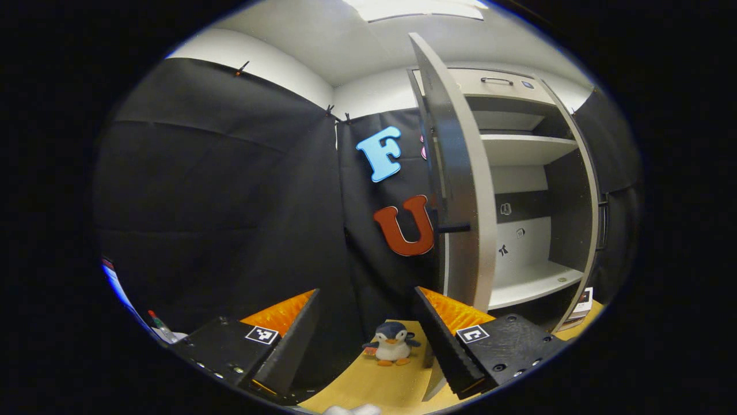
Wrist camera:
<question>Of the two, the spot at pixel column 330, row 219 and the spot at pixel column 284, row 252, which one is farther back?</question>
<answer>The spot at pixel column 330, row 219.</answer>
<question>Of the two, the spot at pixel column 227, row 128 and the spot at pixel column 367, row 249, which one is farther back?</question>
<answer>The spot at pixel column 367, row 249.</answer>
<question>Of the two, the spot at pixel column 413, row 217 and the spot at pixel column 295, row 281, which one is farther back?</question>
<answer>The spot at pixel column 413, row 217.</answer>
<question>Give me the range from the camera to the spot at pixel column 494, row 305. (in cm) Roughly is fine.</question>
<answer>31 centimetres.</answer>
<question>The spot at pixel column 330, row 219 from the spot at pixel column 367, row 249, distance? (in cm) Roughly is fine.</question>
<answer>30 centimetres.</answer>
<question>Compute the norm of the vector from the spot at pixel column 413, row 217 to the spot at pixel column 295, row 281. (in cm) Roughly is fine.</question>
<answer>71 centimetres.</answer>
